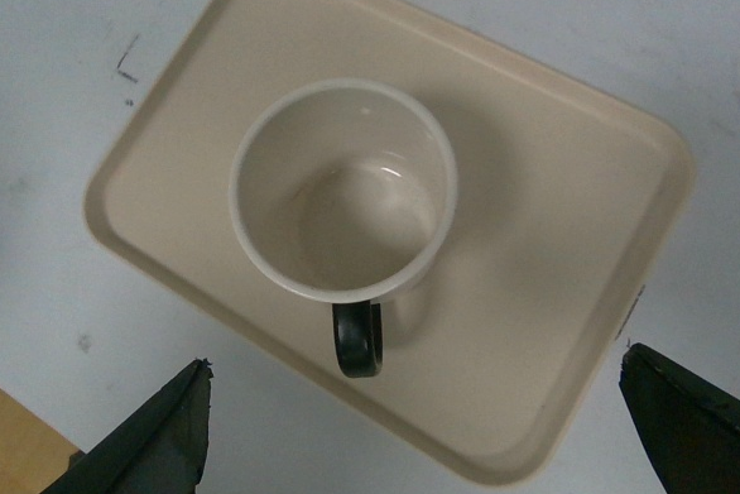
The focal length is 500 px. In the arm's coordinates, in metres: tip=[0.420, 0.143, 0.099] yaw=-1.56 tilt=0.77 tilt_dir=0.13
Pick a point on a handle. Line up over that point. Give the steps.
Handle: at (358, 320)
Going straight down, the gripper lands at: (403, 369)
Gap right in the picture ~ -0.019 m
Gap up in the picture ~ 0.020 m
Picture right, in the arm's axes = (cos(yaw), sin(yaw)) = (cos(-1.56), sin(-1.56)) = (0.011, -1.000)
Picture up, in the arm's axes = (-sin(yaw), cos(yaw)) = (1.000, 0.011)
Move = gap right * picture right + gap up * picture up = -0.019 * (0.011, -1.000) + 0.020 * (1.000, 0.011) = (0.020, 0.019) m
Target = tip + move = (0.420, 0.143) + (0.020, 0.019) = (0.440, 0.162) m
Distance to move = sqrt(0.020**2 + 0.019**2) = 0.028 m
Already lined up (within 0.02 m)? 0.028 >= 0.02, so no
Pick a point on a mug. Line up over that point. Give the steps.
Mug: at (344, 173)
Going straight down, the gripper lands at: (403, 369)
Gap right in the picture ~ -0.036 m
Gap up in the picture ~ 0.114 m
Picture right, in the arm's axes = (cos(yaw), sin(yaw)) = (cos(-1.56), sin(-1.56)) = (0.011, -1.000)
Picture up, in the arm's axes = (-sin(yaw), cos(yaw)) = (1.000, 0.011)
Move = gap right * picture right + gap up * picture up = -0.036 * (0.011, -1.000) + 0.114 * (1.000, 0.011) = (0.114, 0.037) m
Target = tip + move = (0.420, 0.143) + (0.114, 0.037) = (0.534, 0.180) m
Distance to move = sqrt(0.114**2 + 0.037**2) = 0.120 m
Already lined up (within 0.02 m)? 0.120 >= 0.02, so no
